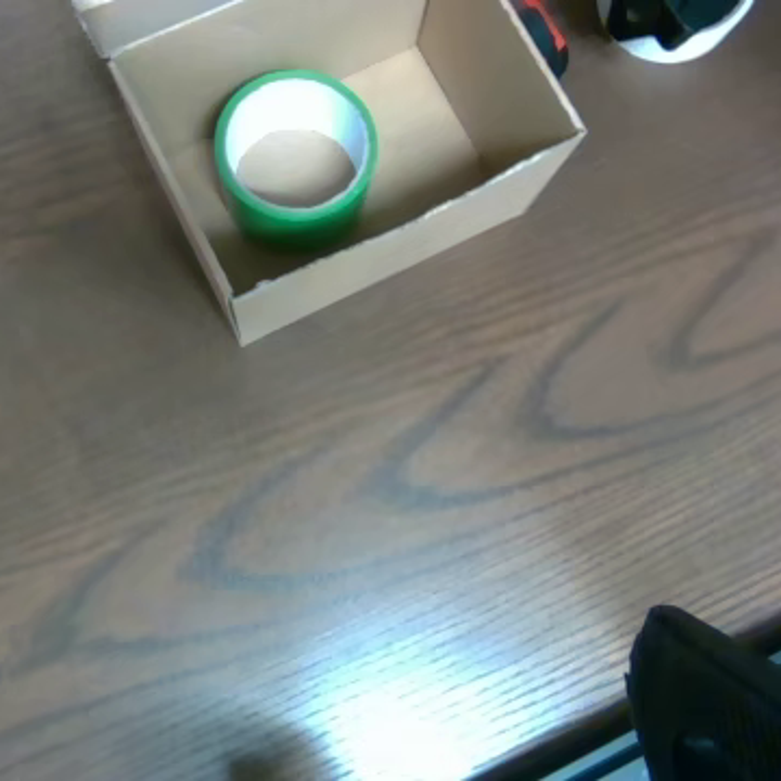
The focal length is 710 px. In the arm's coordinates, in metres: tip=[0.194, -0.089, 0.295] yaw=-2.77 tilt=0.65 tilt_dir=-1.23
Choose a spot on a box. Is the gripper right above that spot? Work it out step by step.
Box: pixel (434, 57)
Going straight down, the gripper lands at: (283, 554)
Offset right in the picture ≈ 0.087 m
Offset up in the picture ≈ 0.299 m
Picture right, in the arm's axes = (cos(yaw), sin(yaw)) = (cos(-2.77), sin(-2.77)) = (-0.932, -0.363)
Picture up, in the arm's axes = (-sin(yaw), cos(yaw)) = (0.363, -0.932)
Move = offset right * picture right + offset up * picture up = 0.087 * (-0.932, -0.363) + 0.299 * (0.363, -0.932) = (0.027, -0.310) m
New position = tip + move = (0.194, -0.089) + (0.027, -0.310) = (0.221, -0.399) m
Distance to move = sqrt(0.027^2 + (-0.310)^2) = 0.311 m
Lined up (within 0.02 m)? 0.311 >= 0.02, so no
